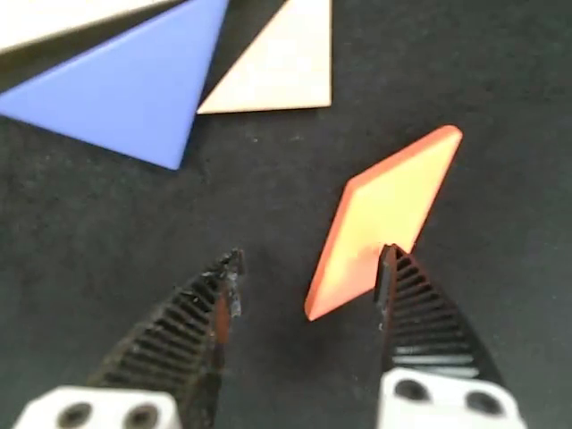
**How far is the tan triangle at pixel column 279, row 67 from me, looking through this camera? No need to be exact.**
That's 4 inches.

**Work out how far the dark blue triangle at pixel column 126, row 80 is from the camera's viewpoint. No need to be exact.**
About 4 inches.

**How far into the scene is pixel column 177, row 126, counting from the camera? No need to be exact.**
Estimated at 4 inches.

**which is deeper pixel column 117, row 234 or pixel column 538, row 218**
The more distant is pixel column 538, row 218.

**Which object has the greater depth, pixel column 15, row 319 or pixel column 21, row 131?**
pixel column 15, row 319

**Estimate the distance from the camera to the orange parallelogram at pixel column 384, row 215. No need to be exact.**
It's 5 inches away.

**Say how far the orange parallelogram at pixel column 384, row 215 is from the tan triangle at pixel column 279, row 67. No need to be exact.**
Around 2 inches.

